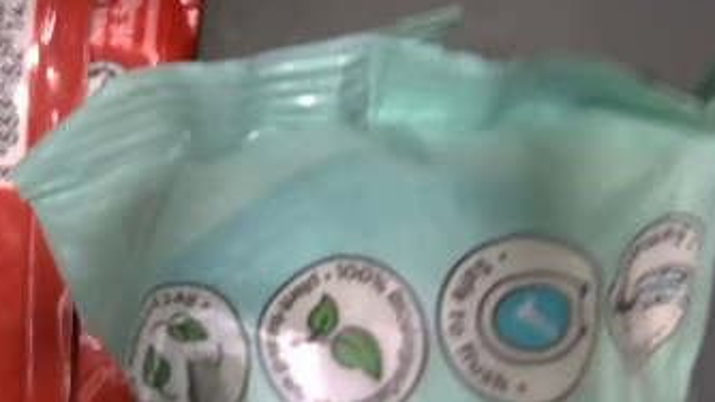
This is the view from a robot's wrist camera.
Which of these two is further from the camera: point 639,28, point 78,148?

point 639,28

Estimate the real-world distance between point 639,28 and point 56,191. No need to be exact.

The distance is about 83 mm.

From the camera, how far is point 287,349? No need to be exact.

75 mm, roughly.

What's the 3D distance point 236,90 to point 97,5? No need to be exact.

Straight line: 22 mm.

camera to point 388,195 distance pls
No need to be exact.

That's 80 mm.

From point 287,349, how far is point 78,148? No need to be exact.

My estimate is 34 mm.

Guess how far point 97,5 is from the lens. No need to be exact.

It's about 86 mm away.

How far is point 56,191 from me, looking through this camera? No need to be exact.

Approximately 80 mm.

